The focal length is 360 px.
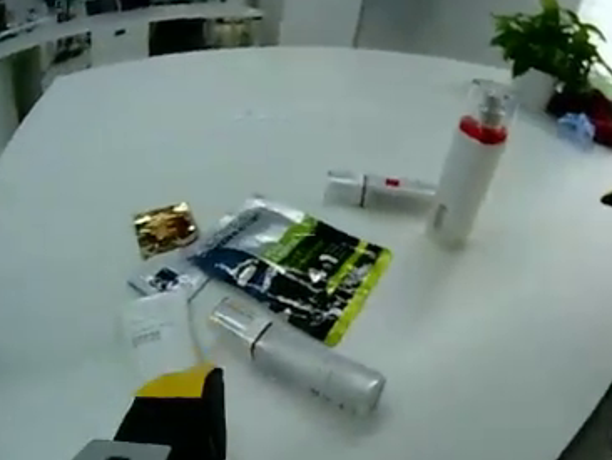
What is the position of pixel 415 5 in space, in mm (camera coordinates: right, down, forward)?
(830, -1970, 2547)

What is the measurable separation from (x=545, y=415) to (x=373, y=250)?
208mm

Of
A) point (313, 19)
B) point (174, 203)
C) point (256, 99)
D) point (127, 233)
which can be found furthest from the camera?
point (313, 19)

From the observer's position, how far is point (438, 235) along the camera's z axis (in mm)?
333

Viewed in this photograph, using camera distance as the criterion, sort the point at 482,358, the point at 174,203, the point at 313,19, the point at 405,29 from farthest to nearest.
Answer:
the point at 405,29
the point at 313,19
the point at 174,203
the point at 482,358

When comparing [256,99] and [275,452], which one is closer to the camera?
[275,452]

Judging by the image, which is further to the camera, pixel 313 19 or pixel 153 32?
pixel 313 19

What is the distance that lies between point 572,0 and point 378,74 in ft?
6.23

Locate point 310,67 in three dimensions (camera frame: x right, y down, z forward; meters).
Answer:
(-0.008, -0.413, 0.851)

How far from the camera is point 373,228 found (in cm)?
35.4

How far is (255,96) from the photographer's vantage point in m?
0.64

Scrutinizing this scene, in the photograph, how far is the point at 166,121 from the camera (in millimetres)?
529

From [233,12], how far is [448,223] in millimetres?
2387

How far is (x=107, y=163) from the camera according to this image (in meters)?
0.42

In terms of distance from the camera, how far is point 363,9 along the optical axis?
3.05 metres

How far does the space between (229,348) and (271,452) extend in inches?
3.14

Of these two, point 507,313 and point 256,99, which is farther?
point 256,99

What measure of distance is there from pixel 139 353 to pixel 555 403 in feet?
1.01

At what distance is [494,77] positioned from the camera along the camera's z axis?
3.784ft

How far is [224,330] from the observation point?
0.752 ft

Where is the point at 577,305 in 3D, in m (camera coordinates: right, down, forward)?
(0.263, 0.080, 0.270)

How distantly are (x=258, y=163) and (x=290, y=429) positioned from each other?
0.32m

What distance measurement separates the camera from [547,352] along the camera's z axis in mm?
232
